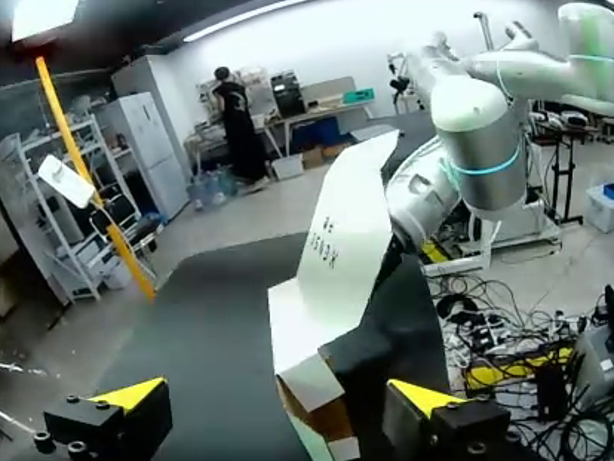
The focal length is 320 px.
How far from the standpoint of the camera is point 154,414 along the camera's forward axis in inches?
3.36

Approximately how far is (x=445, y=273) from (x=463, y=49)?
4170mm

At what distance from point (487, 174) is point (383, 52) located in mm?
4751

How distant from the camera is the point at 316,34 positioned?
415.8 cm

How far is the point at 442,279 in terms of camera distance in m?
1.672

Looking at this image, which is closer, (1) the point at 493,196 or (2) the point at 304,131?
(1) the point at 493,196

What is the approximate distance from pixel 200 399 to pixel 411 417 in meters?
0.465

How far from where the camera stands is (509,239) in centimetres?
164.5

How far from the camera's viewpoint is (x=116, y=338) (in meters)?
1.991

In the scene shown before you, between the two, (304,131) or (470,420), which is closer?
(470,420)

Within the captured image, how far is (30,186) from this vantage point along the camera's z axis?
2294 millimetres

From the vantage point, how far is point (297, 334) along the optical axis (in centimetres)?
25.3

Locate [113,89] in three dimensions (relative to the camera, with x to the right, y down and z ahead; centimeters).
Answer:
(-319.3, -255.9, 424.3)

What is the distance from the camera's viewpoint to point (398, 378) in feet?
1.293

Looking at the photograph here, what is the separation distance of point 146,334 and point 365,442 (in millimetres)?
559

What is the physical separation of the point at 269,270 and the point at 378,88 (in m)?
4.523

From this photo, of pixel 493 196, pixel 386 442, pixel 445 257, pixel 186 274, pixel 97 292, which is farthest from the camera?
pixel 97 292

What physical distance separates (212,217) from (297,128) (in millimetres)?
1891

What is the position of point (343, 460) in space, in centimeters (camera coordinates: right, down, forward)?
(4.0, 21.7, 23.9)

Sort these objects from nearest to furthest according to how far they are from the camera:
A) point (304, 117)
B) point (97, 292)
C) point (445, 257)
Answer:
point (445, 257)
point (97, 292)
point (304, 117)

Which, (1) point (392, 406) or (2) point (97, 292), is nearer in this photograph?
(1) point (392, 406)

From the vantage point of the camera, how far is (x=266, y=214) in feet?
10.982

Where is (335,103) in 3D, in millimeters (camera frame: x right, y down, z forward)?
(463, -1950, 4493)
